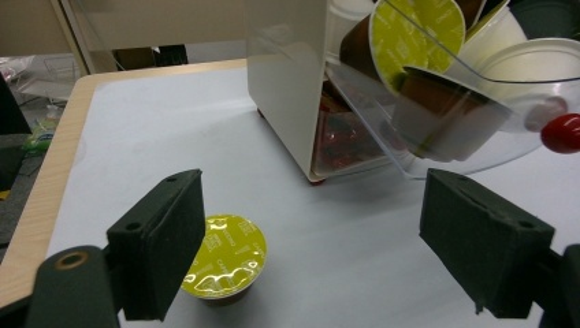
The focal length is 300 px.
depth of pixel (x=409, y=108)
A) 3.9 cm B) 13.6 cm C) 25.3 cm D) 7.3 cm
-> B)
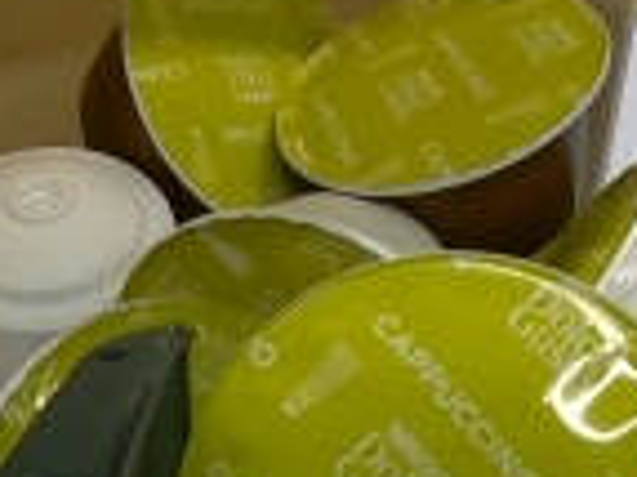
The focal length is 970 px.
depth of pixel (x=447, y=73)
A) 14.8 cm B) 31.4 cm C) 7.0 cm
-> A)
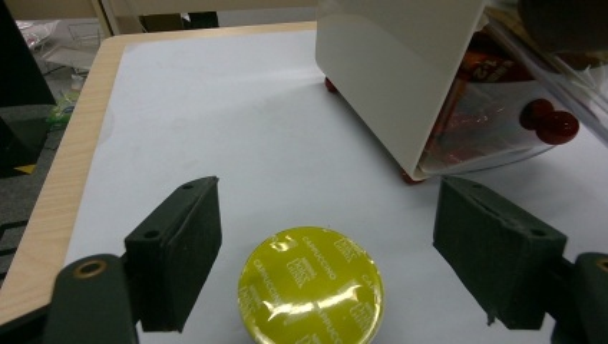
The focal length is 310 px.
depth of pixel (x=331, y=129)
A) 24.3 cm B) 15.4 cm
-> A)
